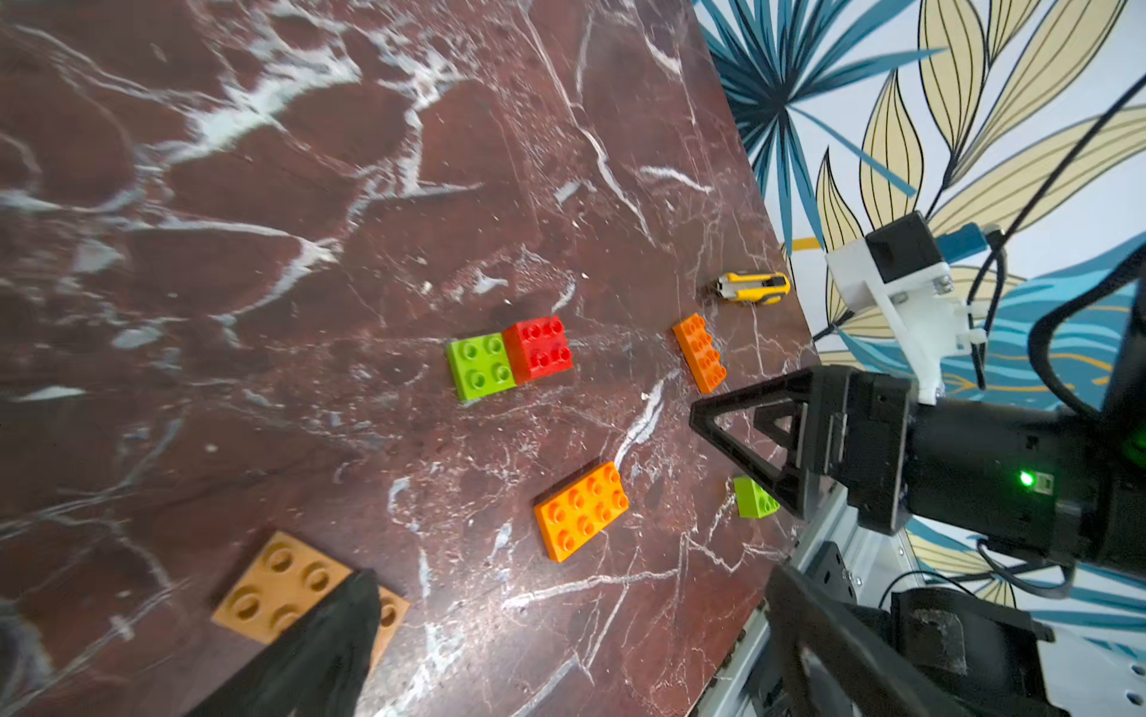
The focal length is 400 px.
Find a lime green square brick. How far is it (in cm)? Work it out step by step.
Pixel: (479, 362)
Edge pixels: (452, 374), (508, 358)
Size in the image = √((508 - 452)² + (374 - 358)²) = 58 px
Physical size ≈ 3.4 cm
Distance = focal length · physical size / size in the image = 400 · 3.4 / 58 = 23.4 cm
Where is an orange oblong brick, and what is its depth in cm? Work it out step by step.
Pixel: (587, 506)
Edge pixels: (567, 487), (596, 533)
Size in the image = √((596 - 567)² + (533 - 487)²) = 54 px
Physical size ≈ 3.2 cm
Distance = focal length · physical size / size in the image = 400 · 3.2 / 54 = 23.7 cm
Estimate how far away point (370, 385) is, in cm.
20.2
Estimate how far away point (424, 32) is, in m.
0.27
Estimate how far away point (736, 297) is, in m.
0.43
